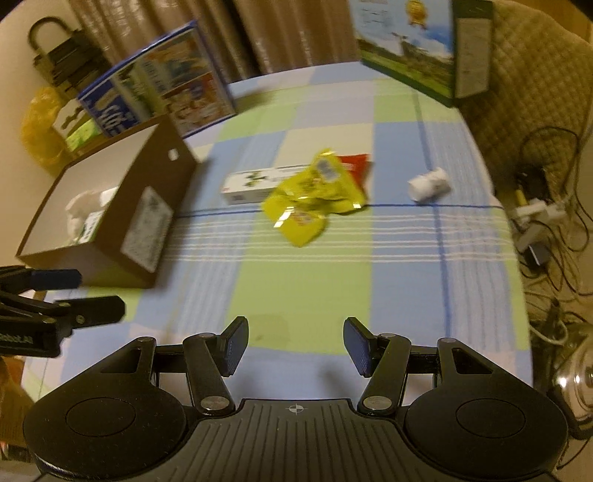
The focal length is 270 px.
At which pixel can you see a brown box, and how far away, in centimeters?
[144,193], 32.6 centimeters

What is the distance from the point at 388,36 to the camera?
37.7 cm

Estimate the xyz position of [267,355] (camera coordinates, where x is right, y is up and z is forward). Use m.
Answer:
(-0.028, -0.096, 0.258)

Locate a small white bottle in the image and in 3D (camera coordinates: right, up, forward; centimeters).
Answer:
(430, 184), at (15.3, 8.2, 28.0)

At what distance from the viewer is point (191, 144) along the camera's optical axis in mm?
507

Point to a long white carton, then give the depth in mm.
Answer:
(251, 185), 348 mm

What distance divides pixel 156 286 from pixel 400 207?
0.328 metres

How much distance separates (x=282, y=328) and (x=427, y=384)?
14.7 centimetres

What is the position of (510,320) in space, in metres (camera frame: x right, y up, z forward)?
(0.206, -0.061, 0.203)

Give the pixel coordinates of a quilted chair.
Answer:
(526, 93)

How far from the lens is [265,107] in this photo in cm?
50.5

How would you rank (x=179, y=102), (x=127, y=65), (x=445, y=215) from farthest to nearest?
(x=179, y=102) → (x=127, y=65) → (x=445, y=215)

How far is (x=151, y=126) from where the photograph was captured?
1.254ft

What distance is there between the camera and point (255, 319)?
28.1 cm

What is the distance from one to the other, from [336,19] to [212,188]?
4.267 feet

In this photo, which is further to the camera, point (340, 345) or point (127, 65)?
point (127, 65)

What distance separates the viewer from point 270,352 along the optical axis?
0.258 metres

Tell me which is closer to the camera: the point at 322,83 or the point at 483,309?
the point at 483,309

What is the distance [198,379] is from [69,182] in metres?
0.666

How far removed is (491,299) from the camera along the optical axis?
0.723ft

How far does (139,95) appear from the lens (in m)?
0.411
